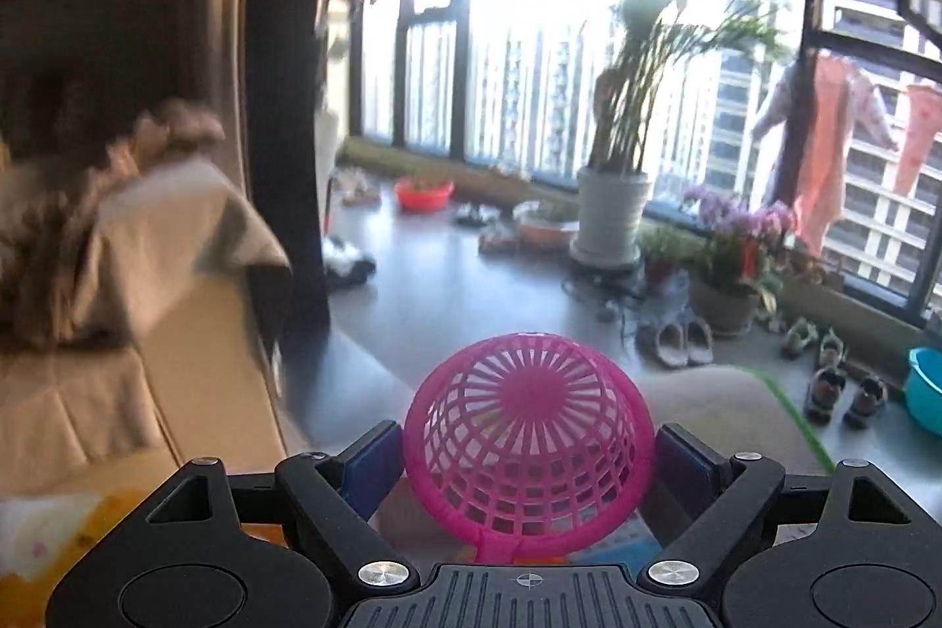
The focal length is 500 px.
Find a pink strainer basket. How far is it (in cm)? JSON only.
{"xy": [491, 436], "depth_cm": 12.9}
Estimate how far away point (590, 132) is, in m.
1.990
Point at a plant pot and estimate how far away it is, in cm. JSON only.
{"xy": [612, 202], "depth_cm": 183.2}
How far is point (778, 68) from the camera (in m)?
1.555
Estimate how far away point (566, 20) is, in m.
2.175
